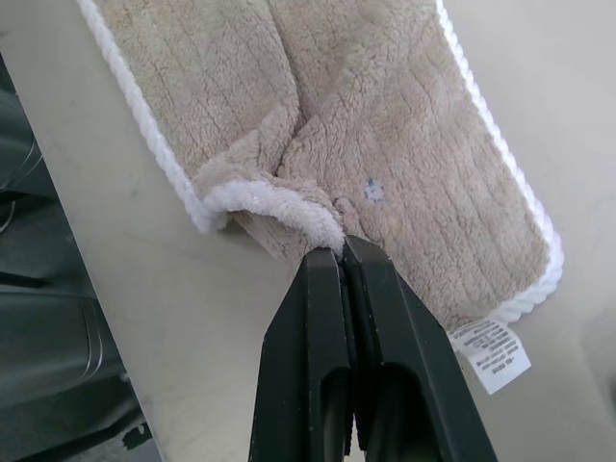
Estimate depth: the surface at 231,120. Round it.
about 15 cm
Find which of the surface at 87,226 and the surface at 393,151 lies farther from the camera.
the surface at 87,226
Give the depth of the surface at 91,231 relative to the camera. Round it.
about 17 cm
Find the depth of the surface at 365,266. Round it.
about 7 cm
